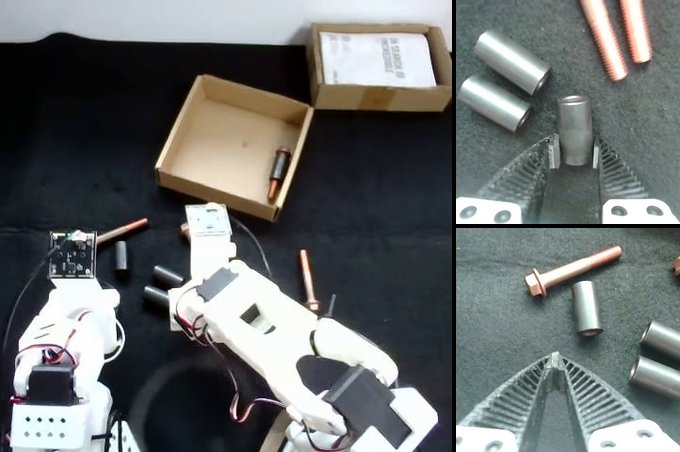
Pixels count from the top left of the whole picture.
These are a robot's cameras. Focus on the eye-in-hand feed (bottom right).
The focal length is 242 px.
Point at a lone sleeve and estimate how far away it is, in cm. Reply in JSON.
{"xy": [587, 308], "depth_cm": 15.1}
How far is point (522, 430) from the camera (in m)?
0.082
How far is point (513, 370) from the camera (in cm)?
14.5
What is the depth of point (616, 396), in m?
0.099
